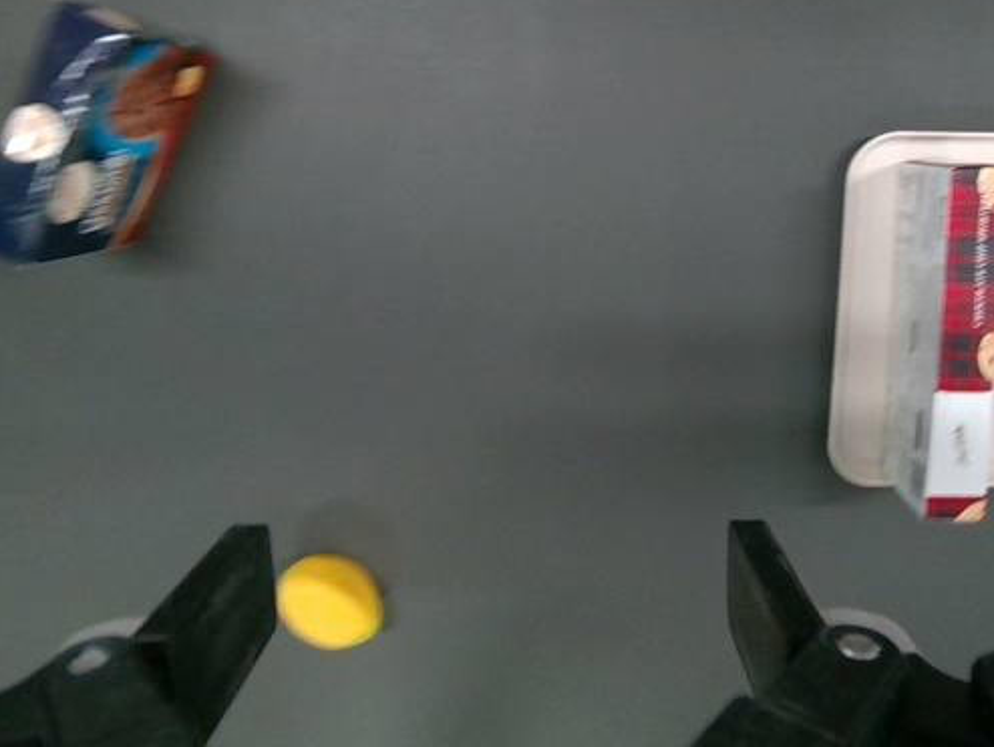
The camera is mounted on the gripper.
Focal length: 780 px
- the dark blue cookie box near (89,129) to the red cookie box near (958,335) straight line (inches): 21.8
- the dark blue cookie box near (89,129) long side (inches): 6.5
